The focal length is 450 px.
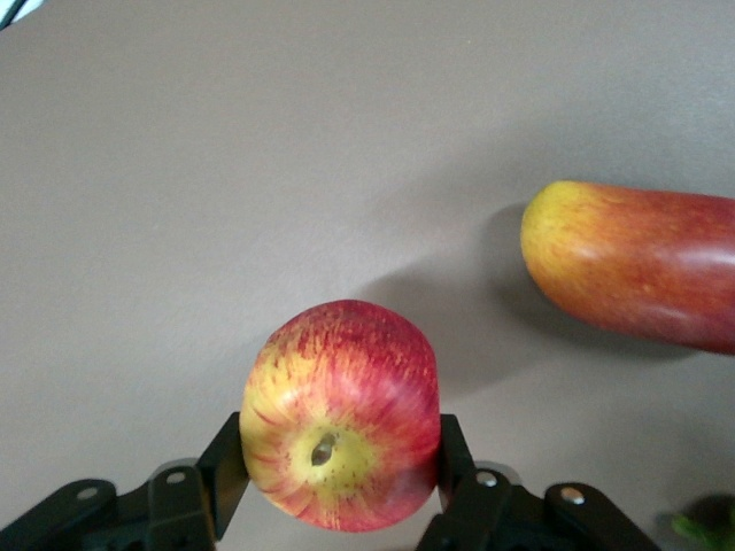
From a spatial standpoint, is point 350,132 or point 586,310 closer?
point 586,310

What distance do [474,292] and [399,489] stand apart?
0.405ft

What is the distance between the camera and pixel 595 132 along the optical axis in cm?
21.9

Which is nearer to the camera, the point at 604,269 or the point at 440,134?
the point at 604,269

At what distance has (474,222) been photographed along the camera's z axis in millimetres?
231

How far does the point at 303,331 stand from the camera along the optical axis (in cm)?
14.3

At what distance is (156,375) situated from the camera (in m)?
0.268

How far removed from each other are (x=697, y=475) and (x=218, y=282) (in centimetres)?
27.3

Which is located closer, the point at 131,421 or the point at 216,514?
the point at 216,514

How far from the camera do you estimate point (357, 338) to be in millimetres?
139

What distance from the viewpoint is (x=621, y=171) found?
21.8 centimetres

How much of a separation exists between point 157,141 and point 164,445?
0.182m

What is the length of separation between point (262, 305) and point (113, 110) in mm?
145

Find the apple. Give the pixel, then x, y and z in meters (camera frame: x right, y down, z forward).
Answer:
(341, 414), at (-0.009, 0.039, 0.130)

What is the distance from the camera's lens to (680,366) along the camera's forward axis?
0.222 metres

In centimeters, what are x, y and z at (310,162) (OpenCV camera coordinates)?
(-3.3, -6.4, 24.2)

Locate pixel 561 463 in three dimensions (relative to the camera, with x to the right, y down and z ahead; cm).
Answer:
(10.0, 9.7, 23.4)

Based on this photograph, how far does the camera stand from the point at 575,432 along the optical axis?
23.1 centimetres
